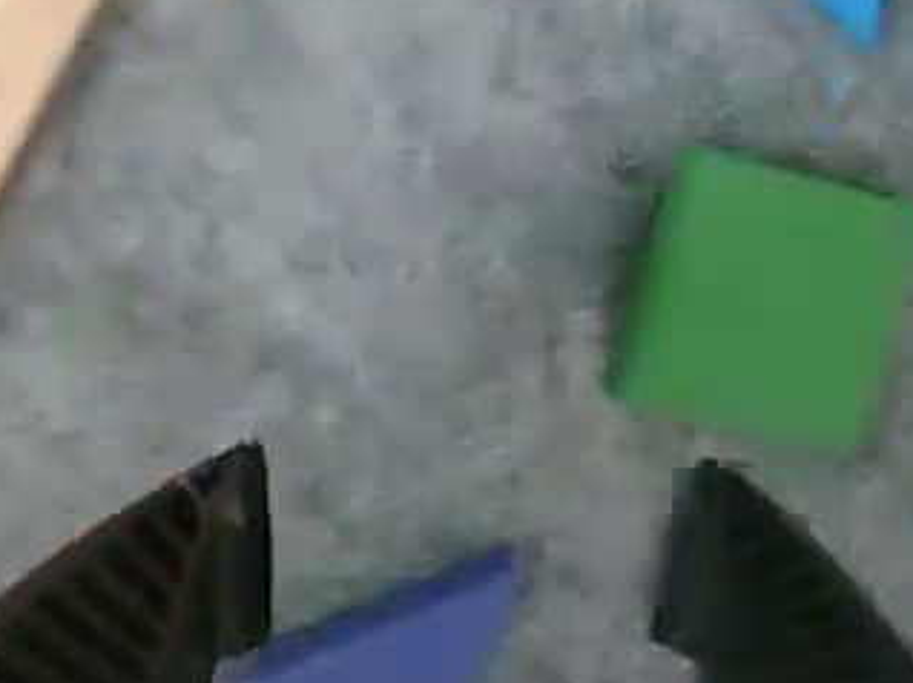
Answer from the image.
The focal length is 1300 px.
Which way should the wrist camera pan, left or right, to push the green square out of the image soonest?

left

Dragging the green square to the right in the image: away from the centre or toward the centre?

away from the centre

